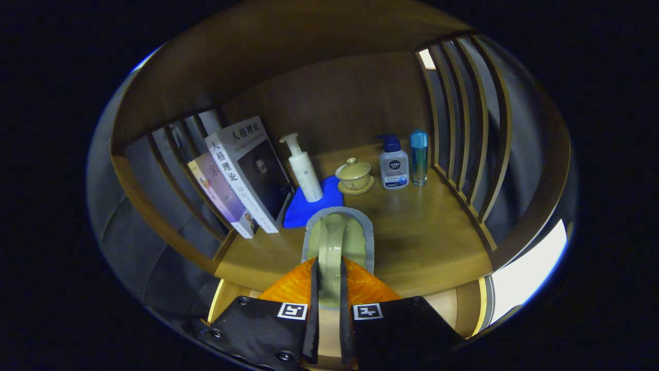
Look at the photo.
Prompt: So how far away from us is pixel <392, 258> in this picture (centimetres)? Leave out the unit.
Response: 22.8

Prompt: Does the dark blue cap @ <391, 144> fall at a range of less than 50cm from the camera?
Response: Yes

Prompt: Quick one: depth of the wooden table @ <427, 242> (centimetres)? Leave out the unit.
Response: 23.1

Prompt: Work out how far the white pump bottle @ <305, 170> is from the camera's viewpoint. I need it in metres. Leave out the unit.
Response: 0.343

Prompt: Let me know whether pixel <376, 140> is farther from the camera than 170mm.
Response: Yes

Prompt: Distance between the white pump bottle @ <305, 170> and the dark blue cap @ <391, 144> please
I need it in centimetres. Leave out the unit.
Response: 18.4

